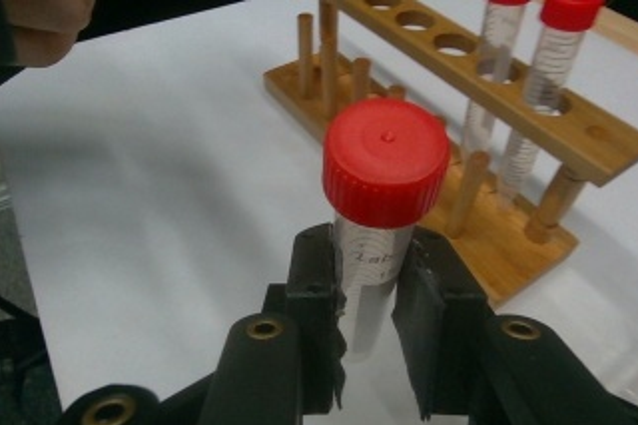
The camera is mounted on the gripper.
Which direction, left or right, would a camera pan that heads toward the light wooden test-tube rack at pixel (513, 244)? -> Right
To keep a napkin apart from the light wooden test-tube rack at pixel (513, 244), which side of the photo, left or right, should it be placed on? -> Left
